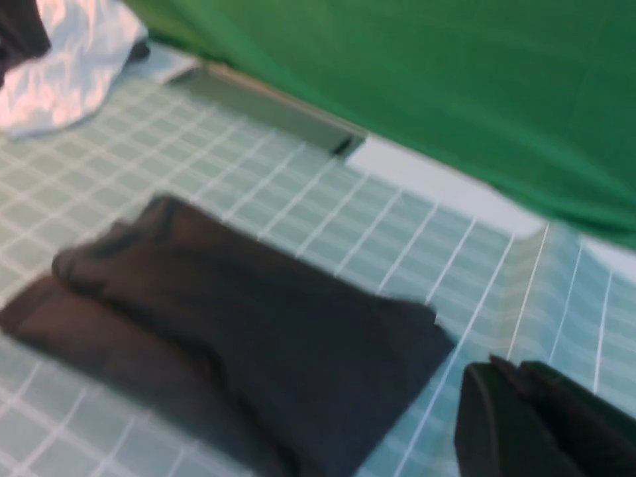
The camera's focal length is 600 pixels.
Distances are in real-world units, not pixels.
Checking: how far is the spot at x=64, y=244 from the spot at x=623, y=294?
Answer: 62.4 centimeters
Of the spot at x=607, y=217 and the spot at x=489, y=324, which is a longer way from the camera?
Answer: the spot at x=607, y=217
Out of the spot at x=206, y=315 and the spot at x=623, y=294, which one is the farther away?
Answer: the spot at x=623, y=294
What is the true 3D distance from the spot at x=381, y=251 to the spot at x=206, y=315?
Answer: 25.0 centimeters
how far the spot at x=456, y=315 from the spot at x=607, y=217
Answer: 27.4 centimeters
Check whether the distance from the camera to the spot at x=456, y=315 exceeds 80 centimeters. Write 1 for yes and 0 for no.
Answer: 0
